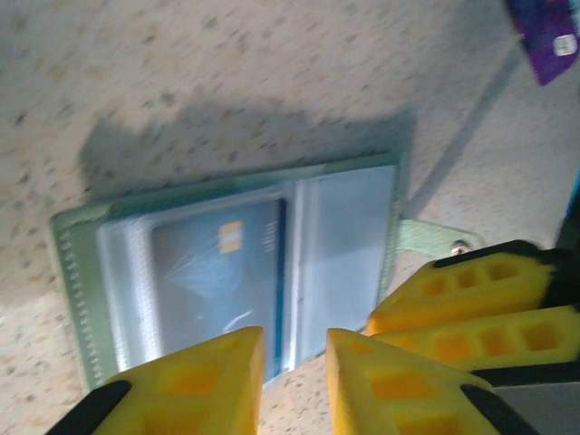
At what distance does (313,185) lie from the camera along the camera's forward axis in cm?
14.4

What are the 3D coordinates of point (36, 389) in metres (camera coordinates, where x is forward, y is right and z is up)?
(0.105, -0.076, -0.052)

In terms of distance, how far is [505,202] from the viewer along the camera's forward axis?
12.81 inches

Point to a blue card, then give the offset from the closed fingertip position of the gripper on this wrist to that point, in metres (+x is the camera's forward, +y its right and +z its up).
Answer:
[213,272], offset (0.030, -0.028, 0.015)

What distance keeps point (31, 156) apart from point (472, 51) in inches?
8.97

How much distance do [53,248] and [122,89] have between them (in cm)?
4.8

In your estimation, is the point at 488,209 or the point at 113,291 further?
the point at 488,209

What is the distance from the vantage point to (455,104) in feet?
0.702

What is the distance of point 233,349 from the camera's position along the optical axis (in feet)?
0.254

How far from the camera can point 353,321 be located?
194 mm

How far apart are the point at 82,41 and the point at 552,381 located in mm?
144

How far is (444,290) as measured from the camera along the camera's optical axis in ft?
0.427

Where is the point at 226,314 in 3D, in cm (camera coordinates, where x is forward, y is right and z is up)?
(13.3, -2.4, -3.7)

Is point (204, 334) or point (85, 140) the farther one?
point (204, 334)

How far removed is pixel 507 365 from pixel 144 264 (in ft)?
0.348

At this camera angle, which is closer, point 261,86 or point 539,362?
point 539,362

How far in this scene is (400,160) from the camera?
0.189 m

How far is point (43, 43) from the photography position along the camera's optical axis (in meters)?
0.083
